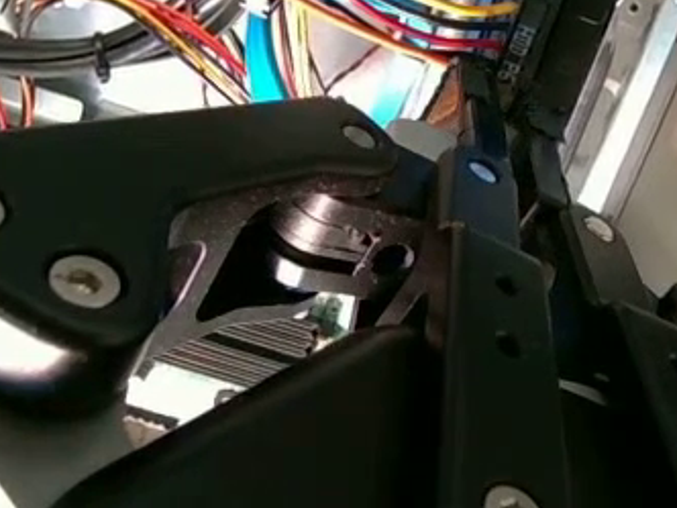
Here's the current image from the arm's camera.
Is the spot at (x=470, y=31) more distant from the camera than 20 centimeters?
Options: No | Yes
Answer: No
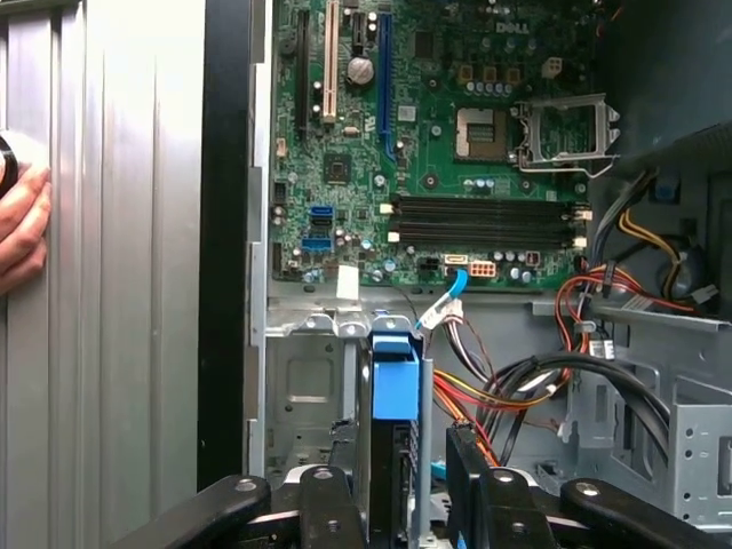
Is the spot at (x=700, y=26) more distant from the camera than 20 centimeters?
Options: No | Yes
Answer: Yes
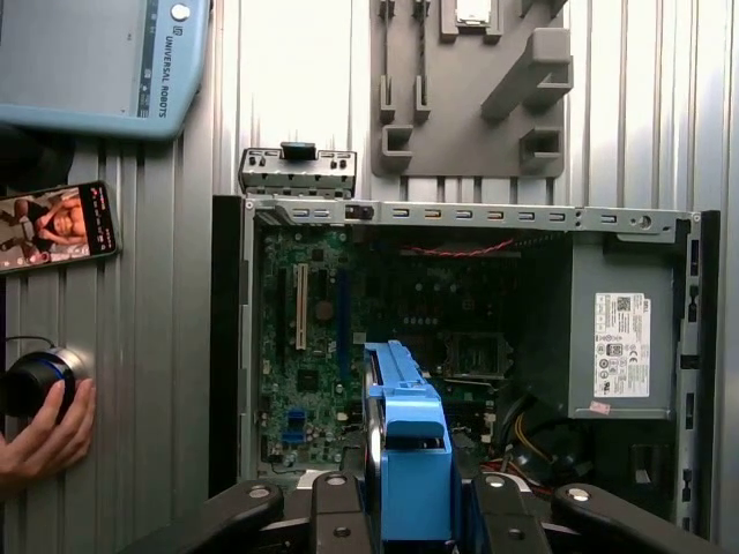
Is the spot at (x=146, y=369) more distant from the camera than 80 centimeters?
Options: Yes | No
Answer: No
